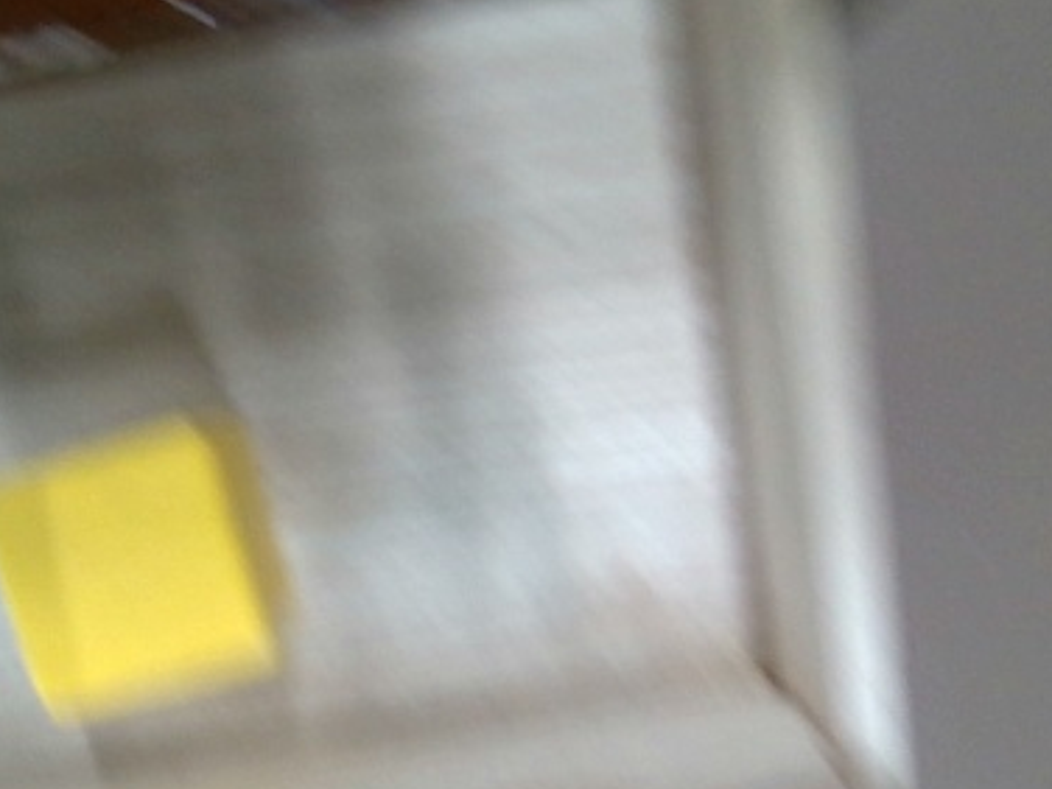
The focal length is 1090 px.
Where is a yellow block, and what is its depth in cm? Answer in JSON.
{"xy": [124, 544], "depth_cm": 24.6}
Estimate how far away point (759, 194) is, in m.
0.236
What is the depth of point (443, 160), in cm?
25.4
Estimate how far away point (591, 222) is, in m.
0.262
